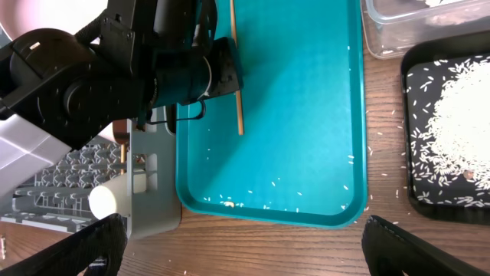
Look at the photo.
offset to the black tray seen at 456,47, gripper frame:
right by 23.0 cm, up by 4.9 cm, forward by 21.2 cm
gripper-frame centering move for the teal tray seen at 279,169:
right by 5.3 cm, down by 12.5 cm
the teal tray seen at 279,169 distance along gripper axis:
24.2 cm
